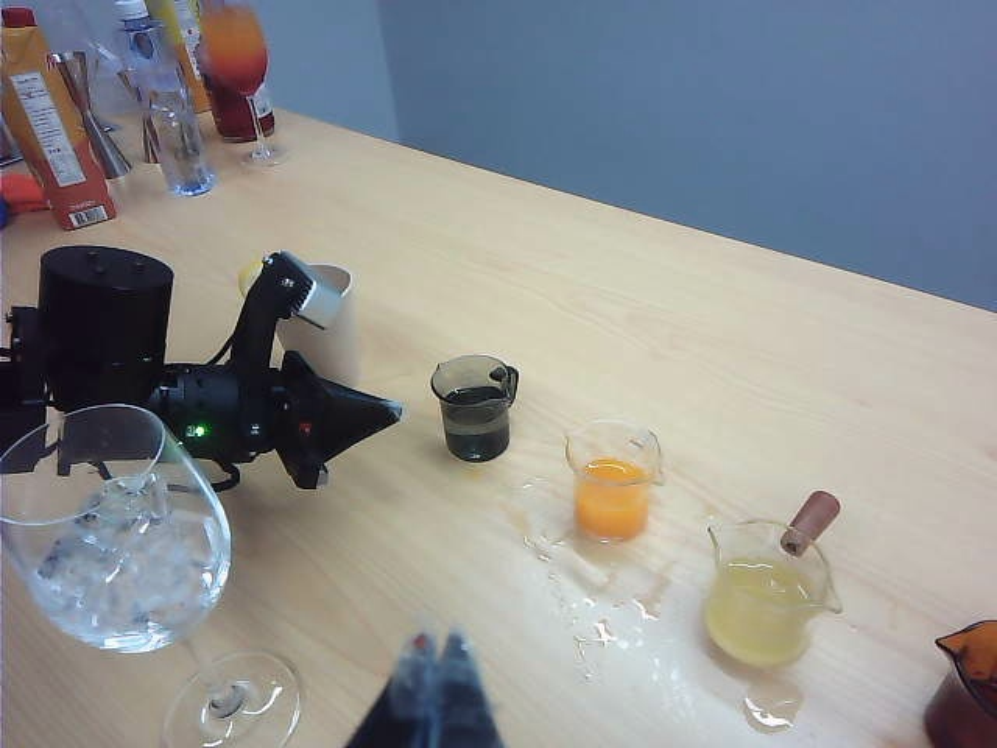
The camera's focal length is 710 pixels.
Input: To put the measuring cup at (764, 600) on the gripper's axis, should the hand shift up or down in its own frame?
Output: down
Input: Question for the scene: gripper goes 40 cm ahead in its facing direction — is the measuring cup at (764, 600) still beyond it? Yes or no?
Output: no
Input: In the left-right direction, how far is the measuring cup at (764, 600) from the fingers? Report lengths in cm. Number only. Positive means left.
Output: -15
